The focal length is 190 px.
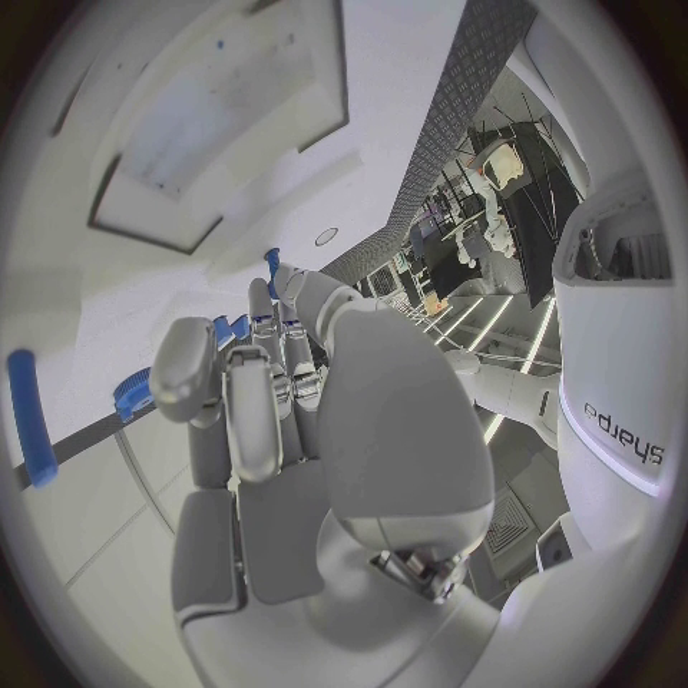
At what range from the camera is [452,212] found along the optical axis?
186.3 centimetres

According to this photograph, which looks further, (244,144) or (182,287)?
(182,287)

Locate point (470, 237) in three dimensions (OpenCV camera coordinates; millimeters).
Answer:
(1482, -942, 1700)

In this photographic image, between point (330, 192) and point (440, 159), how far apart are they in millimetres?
137

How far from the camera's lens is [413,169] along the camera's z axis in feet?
0.468

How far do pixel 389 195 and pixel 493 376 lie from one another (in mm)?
400

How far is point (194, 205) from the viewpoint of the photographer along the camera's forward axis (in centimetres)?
4.5

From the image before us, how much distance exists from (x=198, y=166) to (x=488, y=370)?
0.520m

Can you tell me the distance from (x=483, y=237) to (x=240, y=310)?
236.8 cm

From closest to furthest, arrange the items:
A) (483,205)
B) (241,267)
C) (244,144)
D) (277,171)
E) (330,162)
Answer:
(244,144), (277,171), (330,162), (241,267), (483,205)

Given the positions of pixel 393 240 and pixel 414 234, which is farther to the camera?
pixel 414 234

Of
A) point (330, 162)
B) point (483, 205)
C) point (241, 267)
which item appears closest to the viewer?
point (330, 162)

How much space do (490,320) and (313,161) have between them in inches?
142.68

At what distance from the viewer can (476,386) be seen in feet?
1.229

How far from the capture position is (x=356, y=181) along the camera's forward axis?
0.377 ft

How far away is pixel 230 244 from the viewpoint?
3.56 inches

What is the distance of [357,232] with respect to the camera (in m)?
0.208

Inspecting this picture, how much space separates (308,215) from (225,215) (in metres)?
0.066

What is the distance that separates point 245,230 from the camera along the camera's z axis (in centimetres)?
8.8

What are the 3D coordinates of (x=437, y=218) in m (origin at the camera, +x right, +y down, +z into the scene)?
(1.131, -1.121, 1.808)

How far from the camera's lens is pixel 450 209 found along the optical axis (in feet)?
5.884

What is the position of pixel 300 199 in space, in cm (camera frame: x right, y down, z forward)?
(-2.1, -6.4, 9.5)
